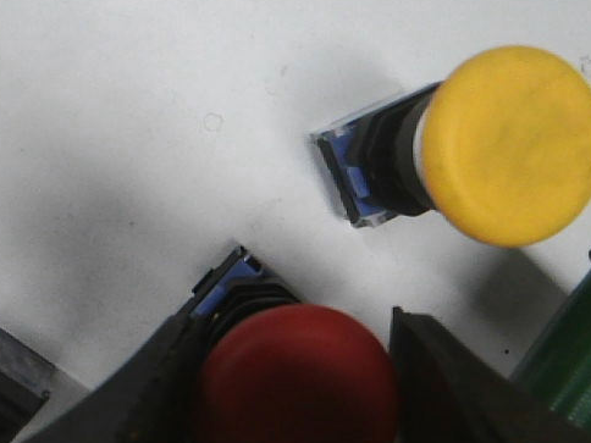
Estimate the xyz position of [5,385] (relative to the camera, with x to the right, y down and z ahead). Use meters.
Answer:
(-0.067, 0.038, 0.139)

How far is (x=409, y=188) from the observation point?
13.7 centimetres

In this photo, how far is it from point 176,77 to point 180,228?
4.3 cm

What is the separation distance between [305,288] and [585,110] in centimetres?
9.6

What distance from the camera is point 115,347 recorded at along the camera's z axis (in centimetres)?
17.2

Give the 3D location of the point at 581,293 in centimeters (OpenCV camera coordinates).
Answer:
(6.7, 1.7, 14.1)

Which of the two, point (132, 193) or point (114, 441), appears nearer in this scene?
point (114, 441)

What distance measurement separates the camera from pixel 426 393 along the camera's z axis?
10.2 cm

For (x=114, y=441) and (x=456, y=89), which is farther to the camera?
(x=456, y=89)

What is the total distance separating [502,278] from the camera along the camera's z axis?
0.200 metres

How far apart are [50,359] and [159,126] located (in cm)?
7.2

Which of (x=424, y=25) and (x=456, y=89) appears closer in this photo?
(x=456, y=89)

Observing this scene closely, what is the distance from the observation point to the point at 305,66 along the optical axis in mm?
179

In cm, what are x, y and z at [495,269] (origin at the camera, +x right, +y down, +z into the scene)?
(6.6, 1.6, 19.9)

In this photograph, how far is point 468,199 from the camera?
0.111m

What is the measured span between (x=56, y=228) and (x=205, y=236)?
41 mm

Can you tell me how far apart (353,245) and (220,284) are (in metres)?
0.046

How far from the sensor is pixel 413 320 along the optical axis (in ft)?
0.383

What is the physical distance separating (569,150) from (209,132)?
0.319 ft

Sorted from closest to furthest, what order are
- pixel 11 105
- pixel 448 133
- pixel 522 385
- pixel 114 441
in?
1. pixel 114 441
2. pixel 448 133
3. pixel 522 385
4. pixel 11 105

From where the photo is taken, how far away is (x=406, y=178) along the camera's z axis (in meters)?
0.136

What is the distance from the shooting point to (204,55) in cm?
17.1

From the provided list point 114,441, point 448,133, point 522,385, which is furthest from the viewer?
point 522,385
